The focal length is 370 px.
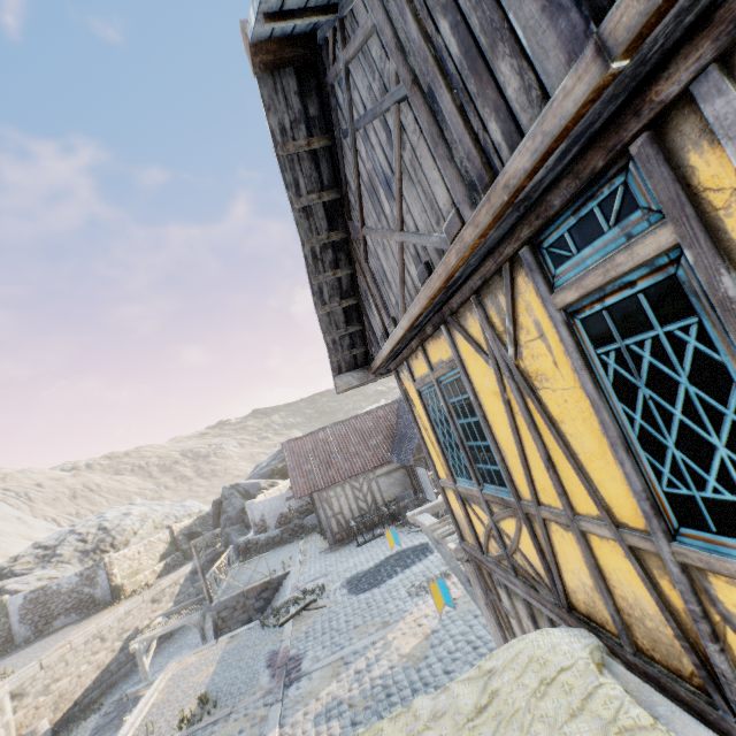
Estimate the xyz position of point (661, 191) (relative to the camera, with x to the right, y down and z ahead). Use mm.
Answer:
(1106, -664, 1385)

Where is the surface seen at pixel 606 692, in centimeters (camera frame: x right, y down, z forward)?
(145, 198, 224)

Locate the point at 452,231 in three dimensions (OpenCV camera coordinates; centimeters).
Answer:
(54, -87, 234)

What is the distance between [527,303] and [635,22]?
1.44 meters

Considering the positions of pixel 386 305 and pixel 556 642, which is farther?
pixel 386 305

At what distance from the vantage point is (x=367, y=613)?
1093cm

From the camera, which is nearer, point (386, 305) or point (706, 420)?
point (706, 420)

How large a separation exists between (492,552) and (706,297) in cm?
392

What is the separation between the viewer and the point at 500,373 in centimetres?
292

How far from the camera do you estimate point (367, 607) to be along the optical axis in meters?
11.3

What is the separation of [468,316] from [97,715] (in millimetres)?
26970

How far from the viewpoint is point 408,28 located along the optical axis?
2.09m

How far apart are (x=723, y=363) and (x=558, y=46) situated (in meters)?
1.32

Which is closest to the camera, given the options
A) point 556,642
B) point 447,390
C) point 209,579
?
point 556,642

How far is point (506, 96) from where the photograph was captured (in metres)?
1.65

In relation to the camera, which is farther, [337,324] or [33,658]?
[33,658]

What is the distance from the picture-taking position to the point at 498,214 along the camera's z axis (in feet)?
6.19

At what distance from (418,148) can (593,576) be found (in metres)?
3.22

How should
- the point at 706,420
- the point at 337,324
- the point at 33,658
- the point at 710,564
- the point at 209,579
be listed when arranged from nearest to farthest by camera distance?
the point at 706,420 < the point at 710,564 < the point at 337,324 < the point at 209,579 < the point at 33,658

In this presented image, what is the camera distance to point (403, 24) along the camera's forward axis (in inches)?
83.9

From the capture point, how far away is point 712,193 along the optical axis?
4.17 feet

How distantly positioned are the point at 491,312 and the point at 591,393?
0.97m

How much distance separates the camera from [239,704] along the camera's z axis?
8.91 metres
